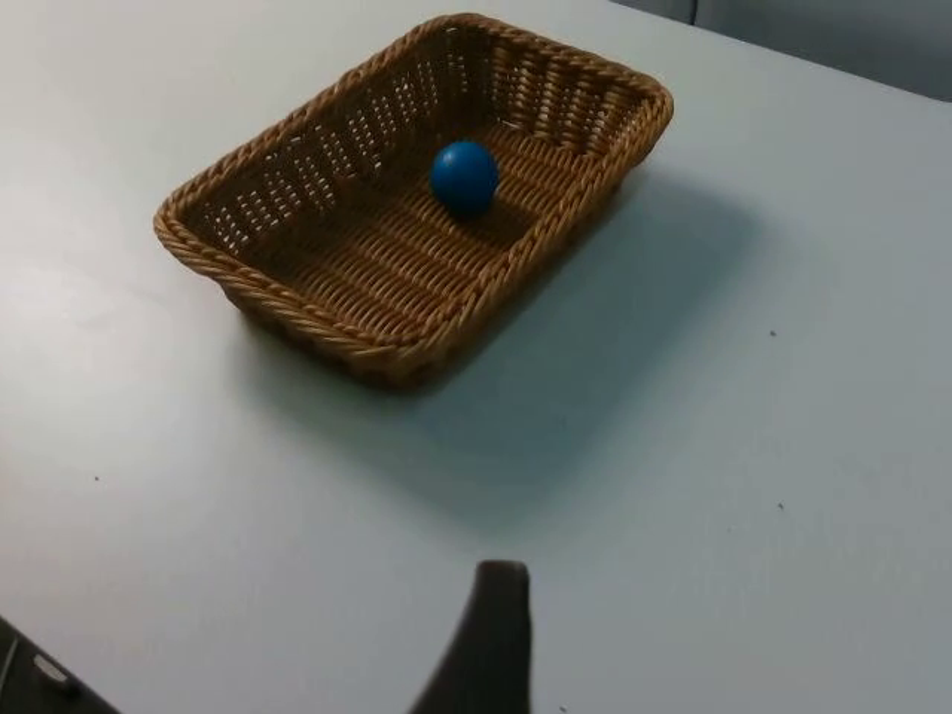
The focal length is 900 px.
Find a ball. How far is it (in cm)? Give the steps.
Pixel: (464, 174)
Opposite edges: (464, 142), (464, 217)
Size in pixels = 217 - 142 = 75 px
Physical size ≈ 4.7 cm
Depth = focal length × physical size / size in pixels = 900 × 4.7 / 75 = 56.4 cm
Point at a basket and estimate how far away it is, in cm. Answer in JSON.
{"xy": [319, 226], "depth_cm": 58.2}
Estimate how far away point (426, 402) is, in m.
0.499
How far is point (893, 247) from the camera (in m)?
0.582
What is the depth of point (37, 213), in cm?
60.8
